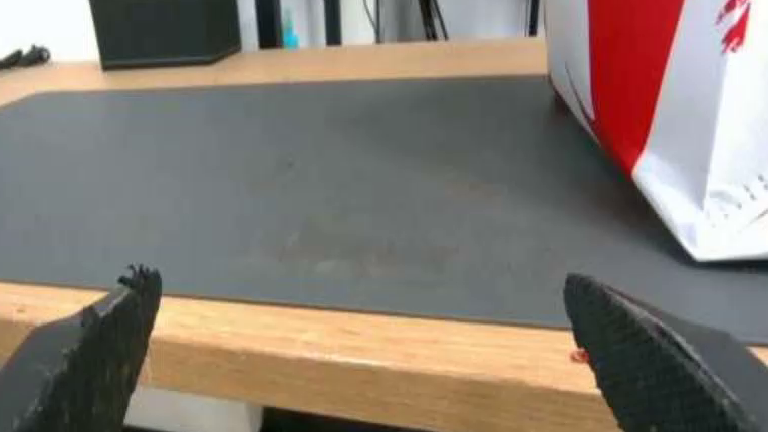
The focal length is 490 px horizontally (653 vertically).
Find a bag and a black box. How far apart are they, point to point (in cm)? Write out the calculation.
Bag: pixel (677, 21), depth ≈ 21.2 cm
Black box: pixel (179, 21), depth ≈ 74.2 cm
Gap across the image ≈ 43.3 cm
Depth gap = 74.2 − 21.2 = 53.0 cm
Distance = √(gap across the image² + depth gap²) = √(43.3² + 53.0²) = 68.4 cm
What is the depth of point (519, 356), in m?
0.20
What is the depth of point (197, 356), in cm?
23.5
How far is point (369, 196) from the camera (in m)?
0.33
